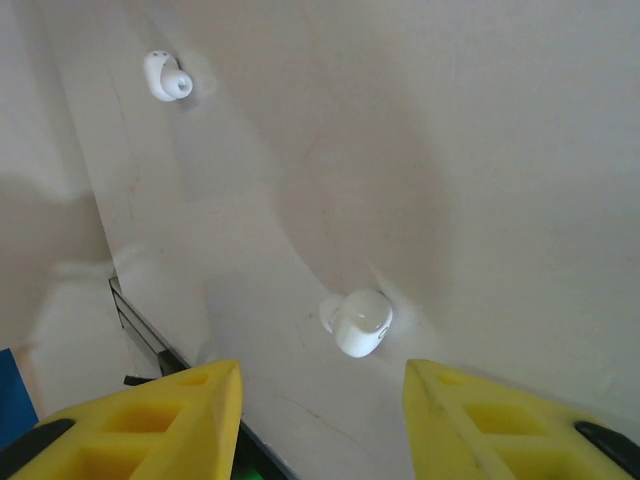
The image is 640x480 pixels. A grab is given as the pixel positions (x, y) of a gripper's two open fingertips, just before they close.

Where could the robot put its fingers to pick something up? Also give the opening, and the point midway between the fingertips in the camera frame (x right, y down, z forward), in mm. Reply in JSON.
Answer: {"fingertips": [[348, 369], [387, 249]], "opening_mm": 51, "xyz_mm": [14, 23, 117]}

